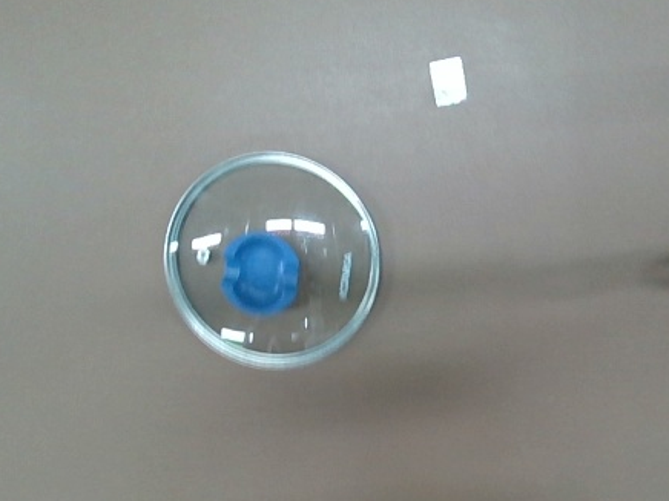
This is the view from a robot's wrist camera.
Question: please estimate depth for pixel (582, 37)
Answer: 44.5 centimetres

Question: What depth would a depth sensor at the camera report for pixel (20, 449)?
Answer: 52.8 centimetres

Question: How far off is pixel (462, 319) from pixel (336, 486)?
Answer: 18.4 centimetres

